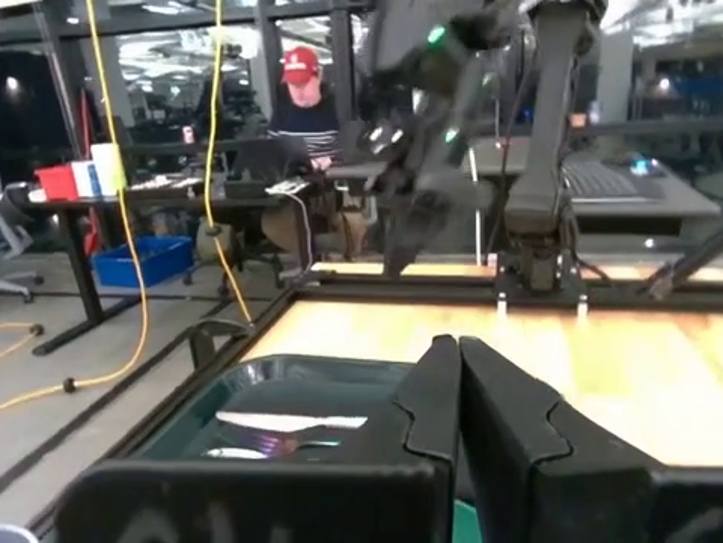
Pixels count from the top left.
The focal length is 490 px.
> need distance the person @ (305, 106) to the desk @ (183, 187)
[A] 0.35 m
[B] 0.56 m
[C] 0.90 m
C
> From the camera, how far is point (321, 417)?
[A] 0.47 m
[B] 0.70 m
A
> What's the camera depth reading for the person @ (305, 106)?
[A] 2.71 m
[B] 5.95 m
A
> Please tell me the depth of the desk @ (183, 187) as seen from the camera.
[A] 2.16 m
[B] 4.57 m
A
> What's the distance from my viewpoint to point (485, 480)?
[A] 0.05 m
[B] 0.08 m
B
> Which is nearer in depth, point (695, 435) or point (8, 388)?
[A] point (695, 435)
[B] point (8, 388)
A
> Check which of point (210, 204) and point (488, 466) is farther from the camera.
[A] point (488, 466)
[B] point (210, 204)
B
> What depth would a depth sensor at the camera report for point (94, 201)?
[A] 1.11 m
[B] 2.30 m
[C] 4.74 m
B
